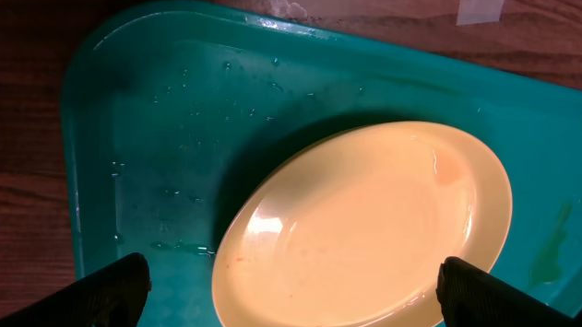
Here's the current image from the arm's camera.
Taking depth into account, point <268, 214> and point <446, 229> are 4.9 inches apart.
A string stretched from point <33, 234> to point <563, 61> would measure 11.9 inches.
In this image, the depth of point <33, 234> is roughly 5.9 inches.
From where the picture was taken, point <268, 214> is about 6.6 inches away.
